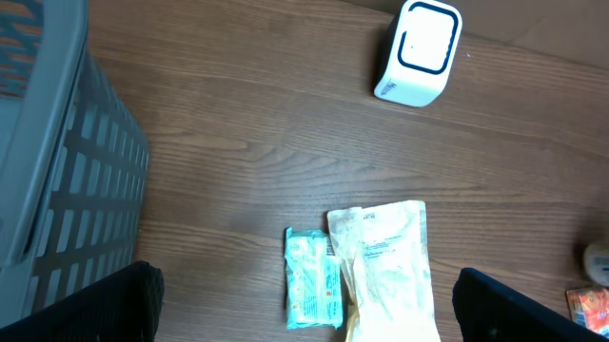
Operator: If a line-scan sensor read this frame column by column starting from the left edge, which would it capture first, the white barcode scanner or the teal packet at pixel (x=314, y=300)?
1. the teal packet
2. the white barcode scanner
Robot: 1
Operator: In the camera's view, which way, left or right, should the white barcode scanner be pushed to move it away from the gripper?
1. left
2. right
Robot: 2
